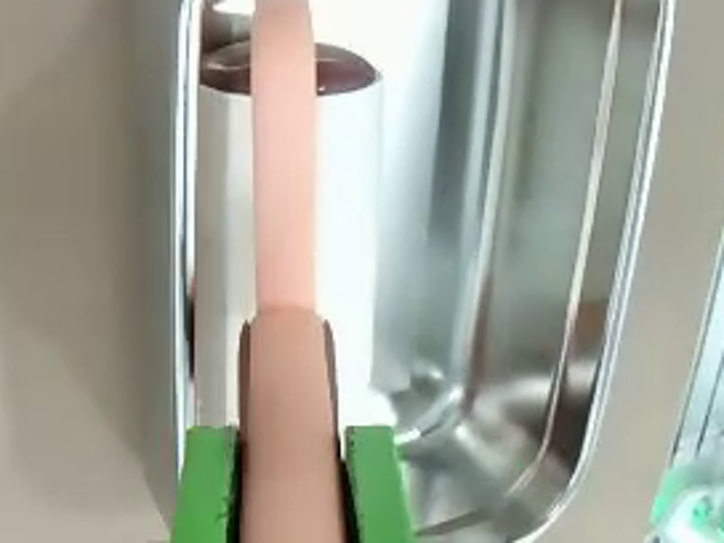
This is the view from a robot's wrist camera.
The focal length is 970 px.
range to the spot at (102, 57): 0.214 metres
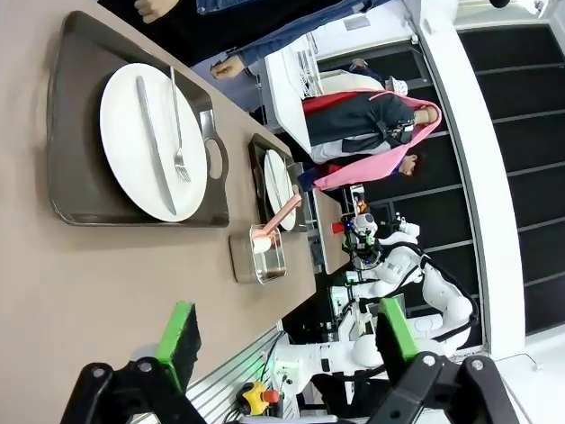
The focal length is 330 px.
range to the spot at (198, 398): 0.649 metres
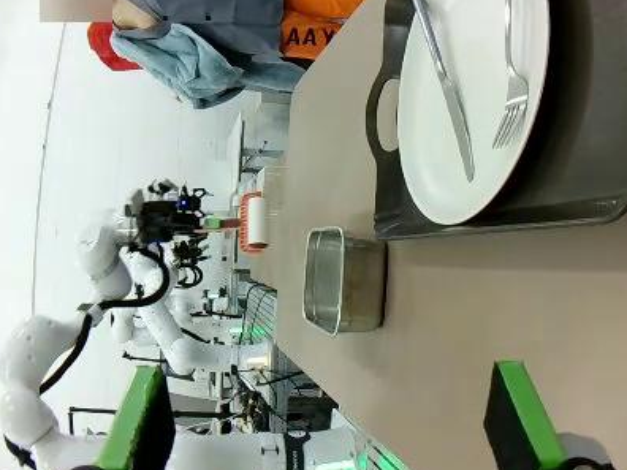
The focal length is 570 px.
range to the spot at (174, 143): 4.515 metres
